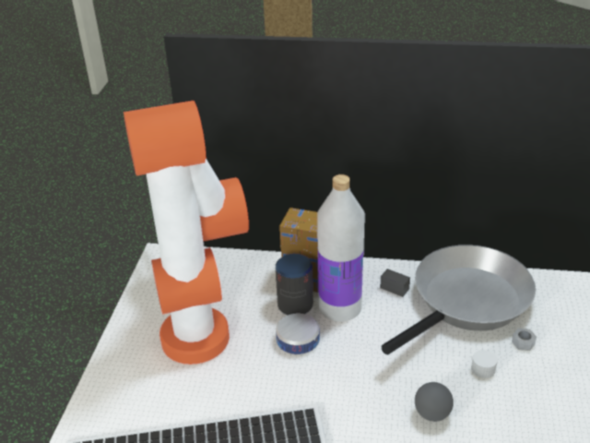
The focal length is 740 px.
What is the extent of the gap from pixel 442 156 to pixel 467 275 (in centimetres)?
39.1

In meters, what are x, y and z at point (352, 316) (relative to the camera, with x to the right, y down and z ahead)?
(0.116, 0.189, 1.485)

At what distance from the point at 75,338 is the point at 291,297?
1254mm

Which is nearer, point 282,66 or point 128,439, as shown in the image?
point 128,439

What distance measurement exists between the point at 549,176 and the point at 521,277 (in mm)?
421

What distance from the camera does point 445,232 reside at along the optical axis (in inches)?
78.40

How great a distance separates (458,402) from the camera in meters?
1.31

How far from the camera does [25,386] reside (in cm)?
230.0

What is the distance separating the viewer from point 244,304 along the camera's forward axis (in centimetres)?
153.6

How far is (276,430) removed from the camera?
1256mm

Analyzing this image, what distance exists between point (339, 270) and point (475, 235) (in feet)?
2.31

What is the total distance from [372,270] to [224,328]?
367 millimetres

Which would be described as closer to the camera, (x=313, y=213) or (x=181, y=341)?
(x=181, y=341)

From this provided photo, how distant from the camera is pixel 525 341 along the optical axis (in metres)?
1.40

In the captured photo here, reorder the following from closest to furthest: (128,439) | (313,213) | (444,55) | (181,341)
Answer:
1. (128,439)
2. (181,341)
3. (313,213)
4. (444,55)

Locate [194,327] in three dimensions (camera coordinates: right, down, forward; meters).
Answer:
(-0.188, 0.197, 1.382)

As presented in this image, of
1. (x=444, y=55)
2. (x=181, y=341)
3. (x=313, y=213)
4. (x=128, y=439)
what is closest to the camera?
(x=128, y=439)

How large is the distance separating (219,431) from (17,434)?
1.16m

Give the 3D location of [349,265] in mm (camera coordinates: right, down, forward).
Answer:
(104, 83, 1403)

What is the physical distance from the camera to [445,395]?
124.9 cm

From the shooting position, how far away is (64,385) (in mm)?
2298

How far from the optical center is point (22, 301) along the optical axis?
261.9 cm
